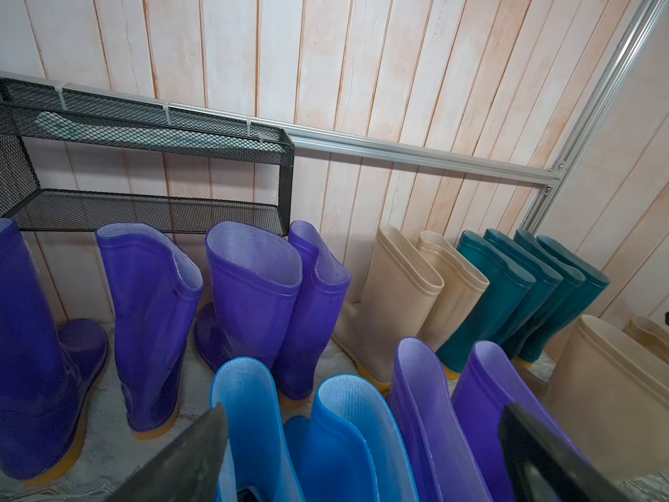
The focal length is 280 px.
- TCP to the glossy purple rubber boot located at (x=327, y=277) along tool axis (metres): 0.234
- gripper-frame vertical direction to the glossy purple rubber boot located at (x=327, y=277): down
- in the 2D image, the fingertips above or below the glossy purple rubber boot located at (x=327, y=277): below
